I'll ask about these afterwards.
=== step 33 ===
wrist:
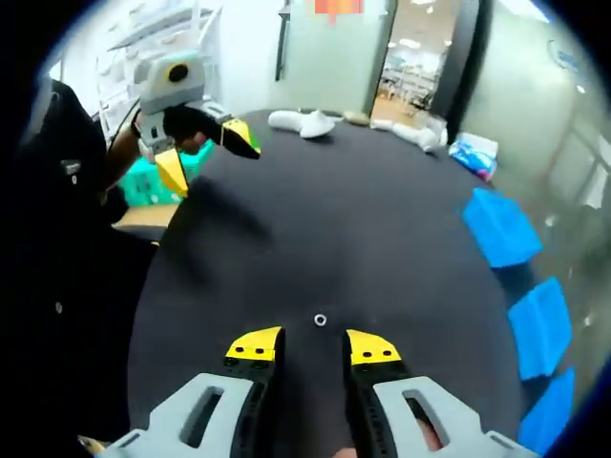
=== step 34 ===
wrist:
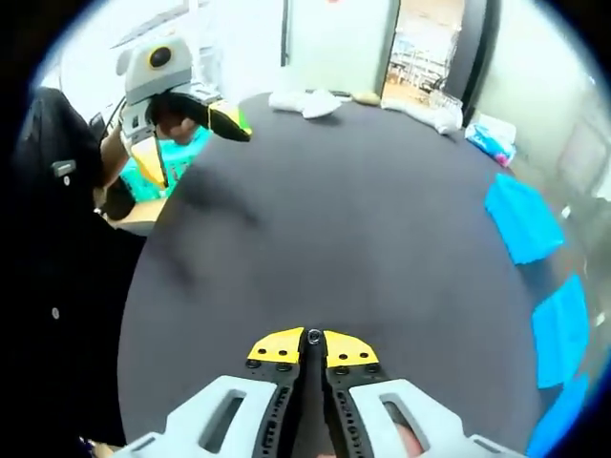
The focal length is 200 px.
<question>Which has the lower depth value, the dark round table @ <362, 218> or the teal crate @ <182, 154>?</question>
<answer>In this photo, of the dark round table @ <362, 218> and the teal crate @ <182, 154>, the one closer to the camera is the dark round table.</answer>
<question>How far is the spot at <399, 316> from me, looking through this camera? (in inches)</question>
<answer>The spot at <399, 316> lies at roughly 5.2 inches from the camera.</answer>
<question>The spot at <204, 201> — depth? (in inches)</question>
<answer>Seen from the camera, the spot at <204, 201> lies at a depth of 7.3 inches.</answer>
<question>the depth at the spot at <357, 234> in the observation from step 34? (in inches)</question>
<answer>Seen from the camera, the spot at <357, 234> in the observation from step 34 lies at a depth of 6.8 inches.</answer>
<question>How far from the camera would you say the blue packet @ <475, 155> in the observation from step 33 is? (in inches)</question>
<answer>From the lens, the blue packet @ <475, 155> in the observation from step 33 is about 14.9 inches away.</answer>
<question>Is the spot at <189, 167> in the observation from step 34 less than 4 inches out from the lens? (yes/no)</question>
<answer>no</answer>
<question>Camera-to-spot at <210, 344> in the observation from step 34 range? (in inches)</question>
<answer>As far as I can tell, the spot at <210, 344> in the observation from step 34 is 4.4 inches from the camera.</answer>
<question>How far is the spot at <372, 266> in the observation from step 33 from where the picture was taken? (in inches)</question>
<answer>The distance from the camera to the spot at <372, 266> in the observation from step 33 is 7.5 inches.</answer>
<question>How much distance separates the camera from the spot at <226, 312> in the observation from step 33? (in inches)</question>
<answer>The spot at <226, 312> in the observation from step 33 has a depth from the camera of 5.7 inches.</answer>
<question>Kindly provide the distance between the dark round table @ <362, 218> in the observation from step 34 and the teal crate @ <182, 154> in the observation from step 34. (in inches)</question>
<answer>Going straight from the dark round table @ <362, 218> in the observation from step 34 to the teal crate @ <182, 154> in the observation from step 34 covers 49.7 inches.</answer>
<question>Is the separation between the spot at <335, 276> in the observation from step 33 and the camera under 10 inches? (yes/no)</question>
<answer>yes</answer>
